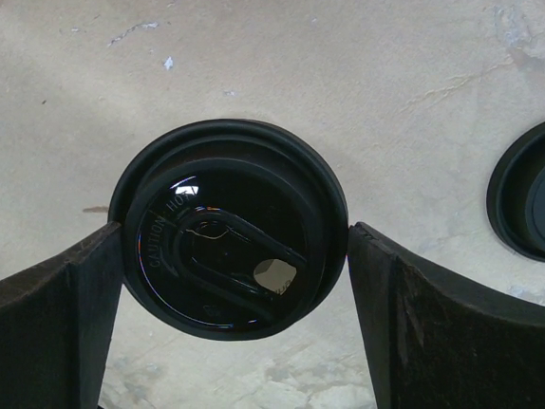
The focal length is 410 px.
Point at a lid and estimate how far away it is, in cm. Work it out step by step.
Location: (229, 212)
Endpoints: (124, 256), (343, 201)
Size in pixels = sqrt((343 - 124)**2 + (256 - 201)**2) = 226 px
Actual size ~ 7.9 cm
Distance from the camera = focal length * actual size / size in pixels = 410 * 7.9 / 226 = 14.3 cm
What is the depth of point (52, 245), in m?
0.263
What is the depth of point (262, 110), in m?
0.233
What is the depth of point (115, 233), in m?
0.132
